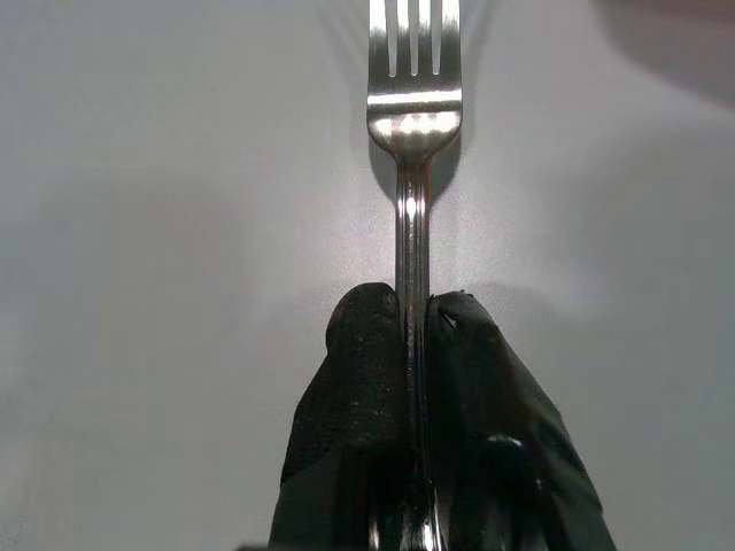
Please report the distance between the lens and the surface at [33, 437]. Roughly 11.7 centimeters
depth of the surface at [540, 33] Roughly 12.5 centimeters
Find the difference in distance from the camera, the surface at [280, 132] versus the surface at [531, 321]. Roughly 2.0 centimeters
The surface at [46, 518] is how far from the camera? Roughly 11.2 centimeters
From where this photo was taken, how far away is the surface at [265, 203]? Roughly 12.1 centimeters
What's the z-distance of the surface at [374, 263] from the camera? Roughly 11.3 centimeters
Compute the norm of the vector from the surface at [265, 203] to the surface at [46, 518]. Roughly 9.2 centimeters
